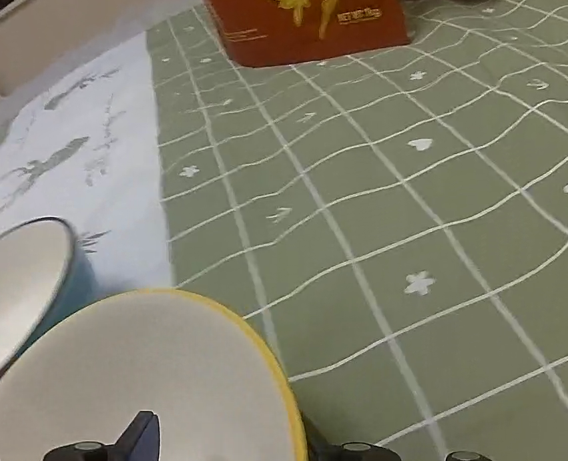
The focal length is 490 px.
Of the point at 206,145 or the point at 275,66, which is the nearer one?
the point at 206,145

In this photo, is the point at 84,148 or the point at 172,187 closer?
the point at 172,187

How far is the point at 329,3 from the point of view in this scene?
1.451 feet

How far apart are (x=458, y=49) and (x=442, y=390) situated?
1.019 ft

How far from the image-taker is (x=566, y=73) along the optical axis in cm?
30.8

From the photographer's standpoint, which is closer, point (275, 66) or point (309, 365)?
point (309, 365)

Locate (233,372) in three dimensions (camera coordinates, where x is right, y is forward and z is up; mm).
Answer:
(-14, 138, -41)

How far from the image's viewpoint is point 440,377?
0.179 metres

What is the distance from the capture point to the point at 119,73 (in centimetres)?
71.8

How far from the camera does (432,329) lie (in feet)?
0.651

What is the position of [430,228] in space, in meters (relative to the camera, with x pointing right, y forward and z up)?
(0.073, 0.244, 0.002)

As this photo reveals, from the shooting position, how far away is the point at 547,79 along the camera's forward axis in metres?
0.307

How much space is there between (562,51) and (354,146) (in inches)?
7.81

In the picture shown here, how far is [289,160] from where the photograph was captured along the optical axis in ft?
1.124

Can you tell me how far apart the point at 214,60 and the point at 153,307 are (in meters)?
0.494

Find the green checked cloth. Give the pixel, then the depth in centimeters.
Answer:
[480, 190], 25.1 centimeters

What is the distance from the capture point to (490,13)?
0.427 metres

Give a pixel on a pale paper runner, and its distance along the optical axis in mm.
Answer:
(80, 150), 536 mm

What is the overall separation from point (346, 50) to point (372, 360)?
349 mm
